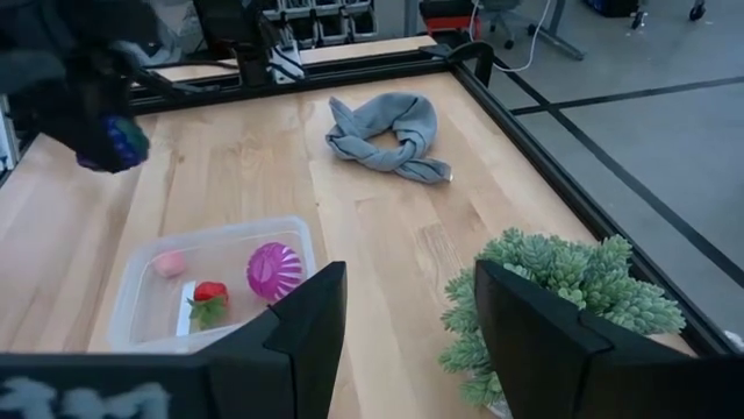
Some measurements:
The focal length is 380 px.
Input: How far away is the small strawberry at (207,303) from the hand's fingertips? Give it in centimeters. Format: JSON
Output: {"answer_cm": 29.4}
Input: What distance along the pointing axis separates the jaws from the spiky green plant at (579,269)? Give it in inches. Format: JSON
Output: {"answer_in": 4.3}
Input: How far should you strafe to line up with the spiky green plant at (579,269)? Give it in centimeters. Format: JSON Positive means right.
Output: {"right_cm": 11.6}
